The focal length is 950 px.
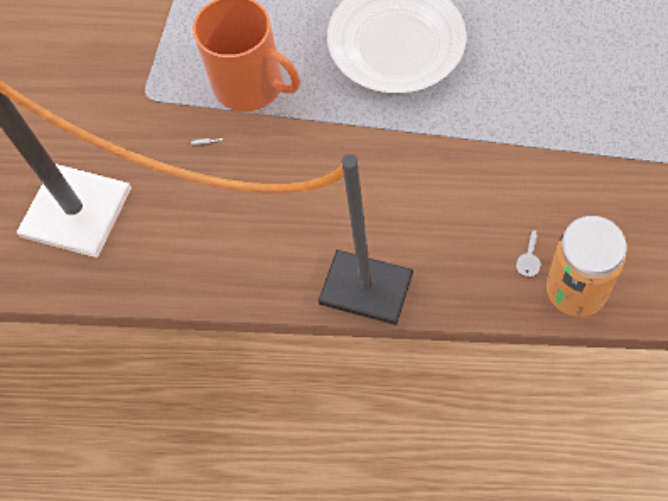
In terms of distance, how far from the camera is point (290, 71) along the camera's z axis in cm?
103.2

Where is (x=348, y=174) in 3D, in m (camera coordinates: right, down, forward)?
(0.012, -0.061, 0.764)

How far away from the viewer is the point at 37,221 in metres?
1.053

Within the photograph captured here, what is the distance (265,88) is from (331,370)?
2.629ft

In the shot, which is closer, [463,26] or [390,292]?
[390,292]

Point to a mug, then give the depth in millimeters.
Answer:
[245,71], 1035 millimeters

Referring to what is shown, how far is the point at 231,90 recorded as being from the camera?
1067 mm

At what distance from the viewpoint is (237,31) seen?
1.094 metres

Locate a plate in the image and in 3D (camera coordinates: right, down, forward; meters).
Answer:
(397, 36), at (0.075, -0.257, 1.129)

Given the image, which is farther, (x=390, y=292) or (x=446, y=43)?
(x=446, y=43)

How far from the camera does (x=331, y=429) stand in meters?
1.725

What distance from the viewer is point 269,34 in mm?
1021

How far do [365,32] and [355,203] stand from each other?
39.3 cm

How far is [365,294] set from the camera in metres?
0.989

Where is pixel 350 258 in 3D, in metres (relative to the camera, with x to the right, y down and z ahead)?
(0.017, 0.009, 1.007)

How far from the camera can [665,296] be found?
3.200 ft

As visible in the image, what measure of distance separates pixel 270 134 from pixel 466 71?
0.240m

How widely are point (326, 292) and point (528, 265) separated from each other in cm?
21.6
